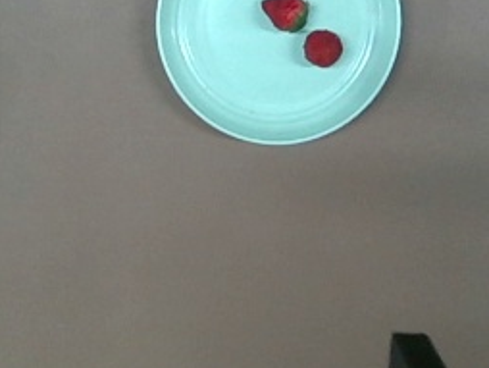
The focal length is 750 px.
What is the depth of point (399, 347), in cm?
13.9
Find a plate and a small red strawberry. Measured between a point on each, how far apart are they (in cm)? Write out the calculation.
Plate: pixel (239, 70), depth ≈ 63.5 cm
Small red strawberry: pixel (285, 8), depth ≈ 60.2 cm
Gap in the image plane ≈ 6.1 cm
Depth gap = 63.5 - 60.2 = 3.3 cm
Total distance = √(gap in the image plane² + depth gap²) = √(6.1² + 3.3²) = 6.9 cm
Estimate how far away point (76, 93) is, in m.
0.645
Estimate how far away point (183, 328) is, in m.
0.679
